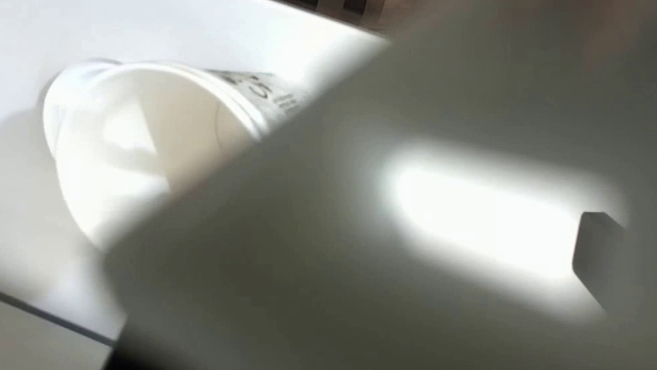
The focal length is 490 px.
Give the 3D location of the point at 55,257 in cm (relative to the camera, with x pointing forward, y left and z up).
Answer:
(37.7, 20.4, -5.4)

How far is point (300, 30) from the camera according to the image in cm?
29.0

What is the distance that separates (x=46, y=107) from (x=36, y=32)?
0.049 m

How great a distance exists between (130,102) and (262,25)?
92 mm

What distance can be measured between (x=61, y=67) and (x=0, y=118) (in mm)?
65

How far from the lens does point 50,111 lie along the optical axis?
0.335m

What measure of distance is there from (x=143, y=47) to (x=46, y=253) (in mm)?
178

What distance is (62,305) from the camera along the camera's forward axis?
38.8cm

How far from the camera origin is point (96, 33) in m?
0.319

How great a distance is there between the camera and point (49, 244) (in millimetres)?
375

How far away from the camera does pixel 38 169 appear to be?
1.177ft

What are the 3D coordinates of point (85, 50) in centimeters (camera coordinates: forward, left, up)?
(32.3, 15.7, 8.8)

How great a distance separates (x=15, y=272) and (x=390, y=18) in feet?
2.599

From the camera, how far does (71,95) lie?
32.4cm

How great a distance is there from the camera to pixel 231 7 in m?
0.295

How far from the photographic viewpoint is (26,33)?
330 mm

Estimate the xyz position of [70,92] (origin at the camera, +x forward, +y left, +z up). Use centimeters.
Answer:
(32.5, 16.7, 6.0)
